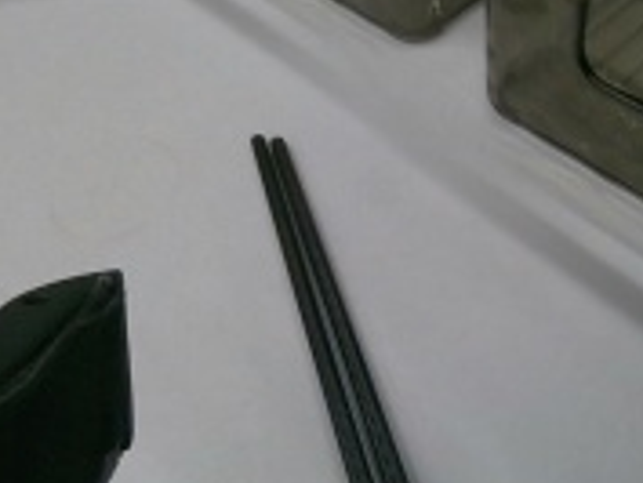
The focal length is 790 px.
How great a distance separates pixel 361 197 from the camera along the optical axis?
216 mm

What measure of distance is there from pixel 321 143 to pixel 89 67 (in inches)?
3.66

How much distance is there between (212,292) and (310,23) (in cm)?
10.6

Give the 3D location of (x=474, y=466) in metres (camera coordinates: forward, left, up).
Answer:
(0.166, -0.033, -0.048)

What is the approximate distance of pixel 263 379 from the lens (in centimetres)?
18.9

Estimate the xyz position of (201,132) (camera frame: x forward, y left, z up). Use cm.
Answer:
(24.4, 3.6, 3.3)

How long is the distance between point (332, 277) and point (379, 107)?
0.205ft

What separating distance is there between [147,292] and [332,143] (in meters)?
0.067

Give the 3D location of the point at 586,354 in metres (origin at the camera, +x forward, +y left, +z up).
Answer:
(0.177, -0.061, -0.026)

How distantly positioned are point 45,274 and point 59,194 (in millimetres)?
29

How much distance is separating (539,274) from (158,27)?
162 mm

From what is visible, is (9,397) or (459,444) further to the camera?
(459,444)

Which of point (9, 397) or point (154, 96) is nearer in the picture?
point (9, 397)

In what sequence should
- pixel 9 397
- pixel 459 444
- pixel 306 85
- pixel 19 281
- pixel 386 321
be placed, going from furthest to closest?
pixel 306 85 > pixel 19 281 > pixel 386 321 > pixel 459 444 > pixel 9 397

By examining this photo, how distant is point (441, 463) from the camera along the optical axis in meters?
0.168

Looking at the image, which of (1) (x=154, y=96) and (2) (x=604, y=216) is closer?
(2) (x=604, y=216)

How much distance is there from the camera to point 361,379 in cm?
18.2

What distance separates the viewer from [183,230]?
0.726 ft

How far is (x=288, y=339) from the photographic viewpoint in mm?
194

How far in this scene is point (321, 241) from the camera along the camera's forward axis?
0.210 meters

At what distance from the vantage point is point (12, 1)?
0.303 meters

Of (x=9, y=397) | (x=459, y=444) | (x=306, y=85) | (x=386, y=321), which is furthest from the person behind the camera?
(x=306, y=85)

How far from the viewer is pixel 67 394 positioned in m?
0.076
